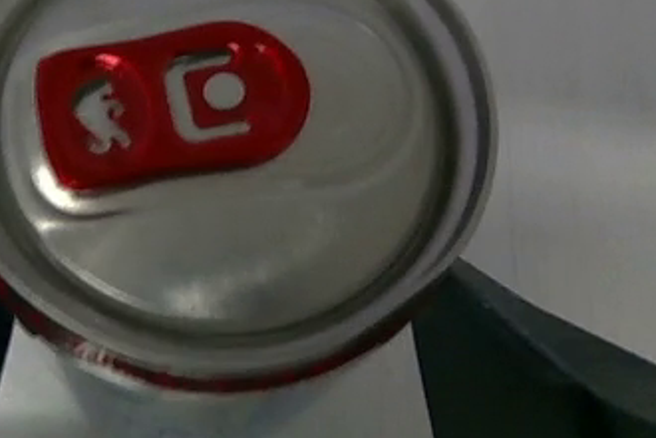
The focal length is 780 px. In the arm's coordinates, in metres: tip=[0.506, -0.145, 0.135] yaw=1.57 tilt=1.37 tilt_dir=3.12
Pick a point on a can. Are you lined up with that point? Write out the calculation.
Can: pixel (217, 104)
Where the gripper would land if lowered vertically: (212, 256)
Gap right in the picture: about -0.003 m
Gap up in the picture: about 0.006 m
Picture right, in the arm's axes = (cos(yaw), sin(yaw)) = (cos(1.57), sin(1.57)) = (0.001, 1.000)
Picture up, in the arm's axes = (-sin(yaw), cos(yaw)) = (-1.000, 0.001)
Move = gap right * picture right + gap up * picture up = -0.003 * (0.001, 1.000) + 0.006 * (-1.000, 0.001) = (-0.006, -0.003) m
New position = tip + move = (0.506, -0.145) + (-0.006, -0.003) = (0.500, -0.148) m
Distance to move = sqrt((-0.006)^2 + (-0.003)^2) = 0.007 m
Lined up (within 0.02 m)? 0.007 < 0.02, so yes
